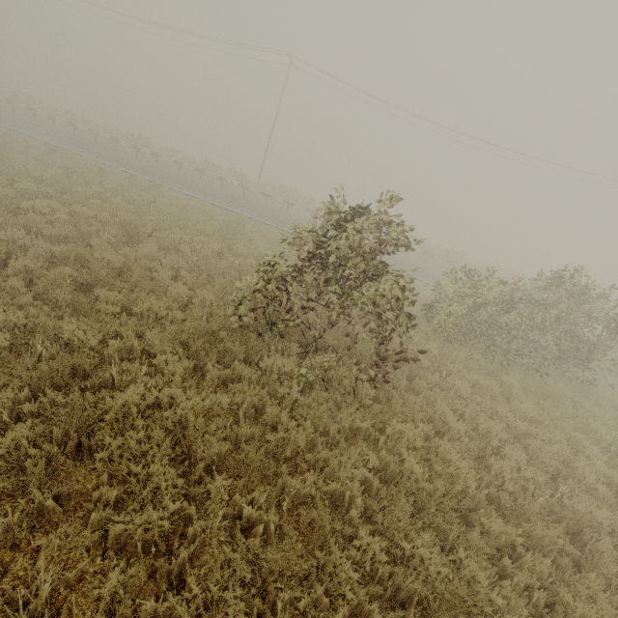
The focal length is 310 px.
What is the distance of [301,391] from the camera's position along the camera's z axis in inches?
225

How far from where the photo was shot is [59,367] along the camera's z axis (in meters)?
4.19

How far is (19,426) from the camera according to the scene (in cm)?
339

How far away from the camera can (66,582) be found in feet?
8.96

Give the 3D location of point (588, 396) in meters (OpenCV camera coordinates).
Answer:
(8.93, 2.79, 9.88)

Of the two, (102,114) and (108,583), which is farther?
(102,114)

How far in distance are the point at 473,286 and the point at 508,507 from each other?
23.2 feet

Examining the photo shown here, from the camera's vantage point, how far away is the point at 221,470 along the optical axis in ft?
13.7

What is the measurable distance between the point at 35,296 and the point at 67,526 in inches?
196

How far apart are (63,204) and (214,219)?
572cm

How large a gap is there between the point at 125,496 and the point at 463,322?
394 inches

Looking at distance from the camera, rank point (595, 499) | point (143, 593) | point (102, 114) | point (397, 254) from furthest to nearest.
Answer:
point (102, 114) > point (397, 254) > point (595, 499) > point (143, 593)

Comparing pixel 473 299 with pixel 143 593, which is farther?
pixel 473 299

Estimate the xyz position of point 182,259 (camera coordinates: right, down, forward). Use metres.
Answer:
(-3.96, -1.56, 9.72)

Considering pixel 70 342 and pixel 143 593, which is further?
pixel 70 342

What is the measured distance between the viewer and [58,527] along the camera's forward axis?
3.10 metres

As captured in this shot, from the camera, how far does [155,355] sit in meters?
5.52

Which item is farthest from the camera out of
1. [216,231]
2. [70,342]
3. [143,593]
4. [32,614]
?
[216,231]

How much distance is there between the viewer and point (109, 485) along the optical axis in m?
3.58

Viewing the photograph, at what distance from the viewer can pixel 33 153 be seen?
48.9 ft

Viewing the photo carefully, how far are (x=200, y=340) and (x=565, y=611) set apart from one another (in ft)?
20.4
